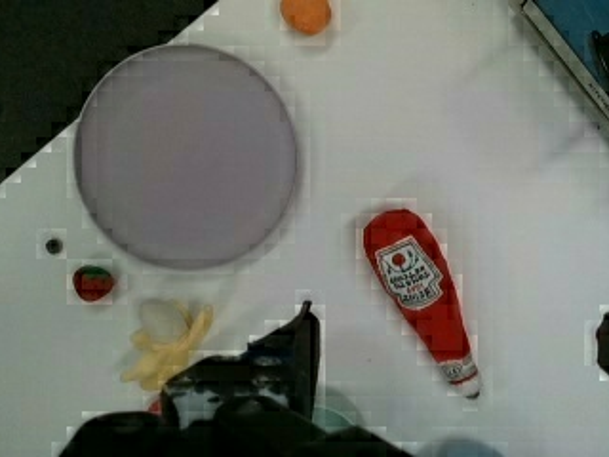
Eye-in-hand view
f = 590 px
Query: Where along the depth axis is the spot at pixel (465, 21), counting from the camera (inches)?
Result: The spot at pixel (465, 21) sits about 24.6 in away.
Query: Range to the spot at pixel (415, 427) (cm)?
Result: 64.0 cm or so.
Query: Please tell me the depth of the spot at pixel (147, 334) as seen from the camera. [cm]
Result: Maybe 64.5 cm.
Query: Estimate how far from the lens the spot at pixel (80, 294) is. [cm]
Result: The spot at pixel (80, 294) sits about 64.4 cm away.
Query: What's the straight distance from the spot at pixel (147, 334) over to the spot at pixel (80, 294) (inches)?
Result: Best guess: 3.2 in.
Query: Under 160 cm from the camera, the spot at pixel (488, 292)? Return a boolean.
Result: True
